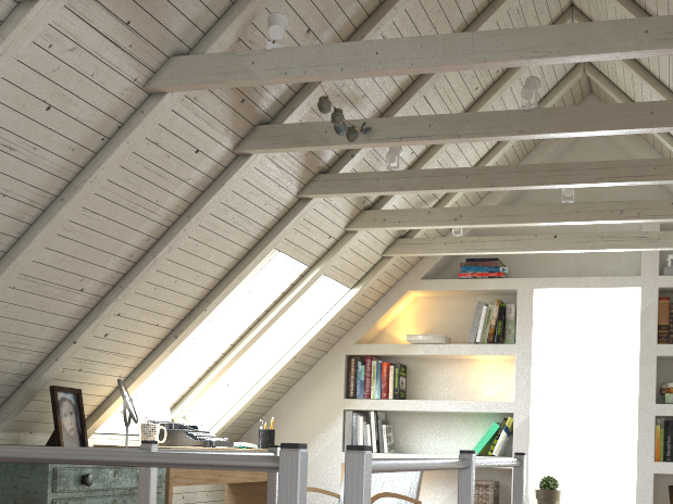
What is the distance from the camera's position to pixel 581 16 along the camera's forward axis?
15.0ft

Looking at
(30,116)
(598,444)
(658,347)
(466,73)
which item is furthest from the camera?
(598,444)

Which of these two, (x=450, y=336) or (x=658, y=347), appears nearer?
(x=658, y=347)

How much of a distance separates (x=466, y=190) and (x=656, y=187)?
210 centimetres

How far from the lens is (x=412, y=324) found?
231 inches

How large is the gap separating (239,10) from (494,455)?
3.28m

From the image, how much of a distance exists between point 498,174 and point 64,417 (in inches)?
75.7

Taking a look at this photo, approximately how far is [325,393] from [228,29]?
310cm

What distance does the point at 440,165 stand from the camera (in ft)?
16.2

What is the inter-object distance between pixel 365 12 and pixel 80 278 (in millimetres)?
1371

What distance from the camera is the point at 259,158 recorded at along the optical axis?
367cm

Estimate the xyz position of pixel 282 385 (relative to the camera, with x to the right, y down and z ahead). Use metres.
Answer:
(-0.33, 0.79, 5.70)

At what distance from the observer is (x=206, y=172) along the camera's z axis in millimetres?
3581

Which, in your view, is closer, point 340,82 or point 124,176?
point 124,176

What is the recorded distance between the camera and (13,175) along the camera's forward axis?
294cm

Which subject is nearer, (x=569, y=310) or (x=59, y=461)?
(x=59, y=461)

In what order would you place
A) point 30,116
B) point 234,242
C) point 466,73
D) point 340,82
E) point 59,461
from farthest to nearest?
point 466,73, point 234,242, point 340,82, point 30,116, point 59,461

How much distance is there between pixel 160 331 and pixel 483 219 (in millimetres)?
1540

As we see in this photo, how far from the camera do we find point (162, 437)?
4.47m

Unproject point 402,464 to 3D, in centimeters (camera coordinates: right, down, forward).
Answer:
(11, 35, 156)

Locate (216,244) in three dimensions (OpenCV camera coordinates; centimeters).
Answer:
(-48, -2, 400)

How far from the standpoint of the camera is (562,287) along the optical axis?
213 inches

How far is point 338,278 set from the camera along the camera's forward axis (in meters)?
5.10
